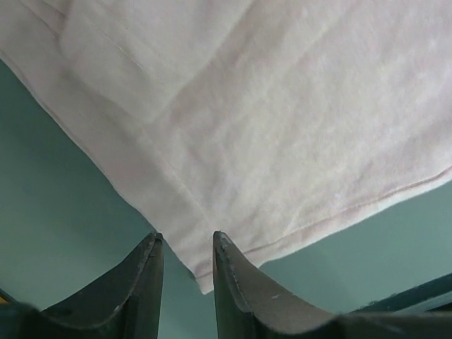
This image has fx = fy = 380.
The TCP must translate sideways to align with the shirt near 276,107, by 3.5 cm to the right.
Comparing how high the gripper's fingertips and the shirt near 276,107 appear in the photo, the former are lower.
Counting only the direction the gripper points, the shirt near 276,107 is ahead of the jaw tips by 4.2 cm.
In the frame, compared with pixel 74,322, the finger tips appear higher.
